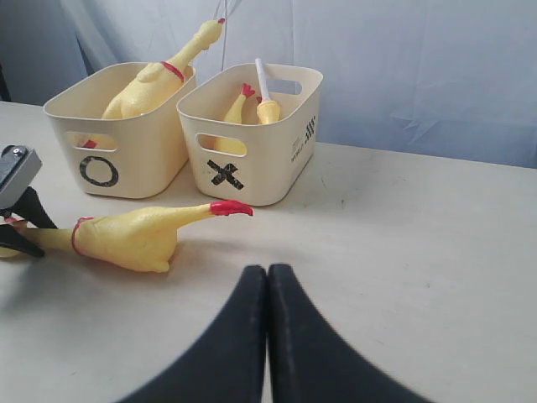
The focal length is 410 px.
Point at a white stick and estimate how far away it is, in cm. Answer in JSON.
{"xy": [262, 77], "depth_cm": 73.9}
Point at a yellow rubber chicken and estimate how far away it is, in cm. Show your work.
Location: (137, 239)
Endpoints: (131, 212), (136, 270)
Size in pixels = sqrt((136 - 131)^2 + (270 - 212)^2) = 58 px
True size: about 7.2 cm
Distance = focal length * true size / size in pixels = 410 * 7.2 / 58 = 50.9 cm
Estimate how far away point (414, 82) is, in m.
0.811
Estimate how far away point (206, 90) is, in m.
0.680
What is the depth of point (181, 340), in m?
0.445
